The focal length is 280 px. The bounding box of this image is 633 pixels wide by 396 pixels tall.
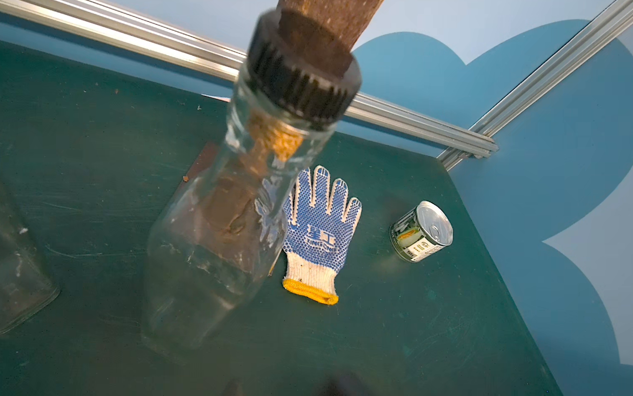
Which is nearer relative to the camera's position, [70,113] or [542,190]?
[70,113]

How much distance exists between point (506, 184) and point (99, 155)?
716 mm

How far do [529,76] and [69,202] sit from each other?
75.4 cm

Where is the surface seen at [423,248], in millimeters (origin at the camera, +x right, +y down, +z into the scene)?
(159, 74, 438)

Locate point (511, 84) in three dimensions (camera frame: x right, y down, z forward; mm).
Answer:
(373, -201, 601)

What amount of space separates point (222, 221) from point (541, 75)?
0.690 meters

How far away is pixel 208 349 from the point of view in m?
0.250

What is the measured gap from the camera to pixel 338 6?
6.42 inches

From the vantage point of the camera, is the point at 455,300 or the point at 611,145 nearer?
the point at 455,300

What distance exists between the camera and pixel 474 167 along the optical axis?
0.686 metres

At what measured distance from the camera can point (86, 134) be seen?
0.973 feet

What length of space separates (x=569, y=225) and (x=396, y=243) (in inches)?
13.08

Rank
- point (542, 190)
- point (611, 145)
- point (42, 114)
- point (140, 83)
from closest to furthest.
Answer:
point (42, 114) < point (140, 83) < point (611, 145) < point (542, 190)

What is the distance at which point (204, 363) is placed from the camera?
0.242 meters

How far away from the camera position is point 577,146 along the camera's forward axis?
1.800 ft

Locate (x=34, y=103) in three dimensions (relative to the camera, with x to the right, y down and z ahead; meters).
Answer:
(-0.305, -0.096, 0.286)

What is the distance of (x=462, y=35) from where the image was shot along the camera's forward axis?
0.491 metres

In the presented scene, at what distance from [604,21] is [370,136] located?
38.3cm

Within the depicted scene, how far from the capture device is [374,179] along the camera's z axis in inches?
20.92

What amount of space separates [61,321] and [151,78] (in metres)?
0.307

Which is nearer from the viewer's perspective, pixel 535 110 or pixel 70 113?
pixel 70 113

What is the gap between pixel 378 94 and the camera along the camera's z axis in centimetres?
53.7

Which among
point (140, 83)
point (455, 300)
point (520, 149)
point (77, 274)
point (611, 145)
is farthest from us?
point (520, 149)
